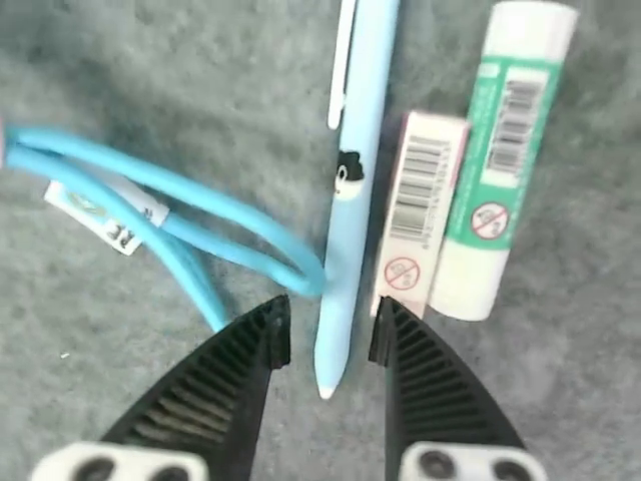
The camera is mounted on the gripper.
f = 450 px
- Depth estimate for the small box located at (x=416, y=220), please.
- About 13.4 centimeters.
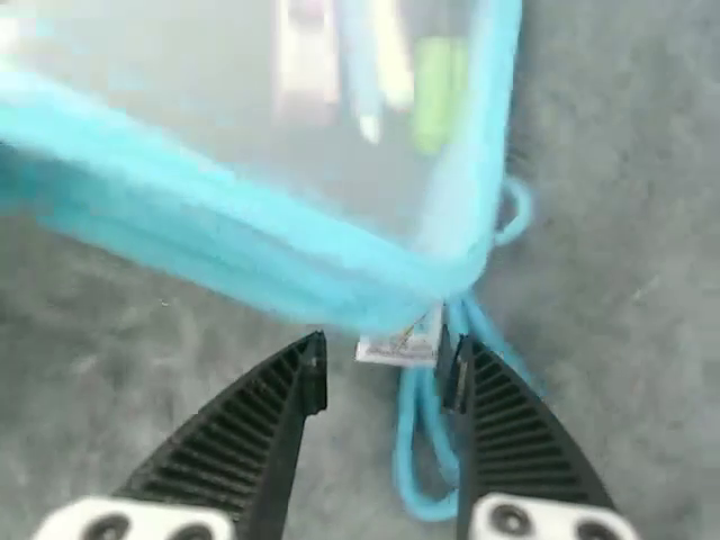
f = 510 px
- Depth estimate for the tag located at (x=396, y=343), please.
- About 17.2 centimeters.
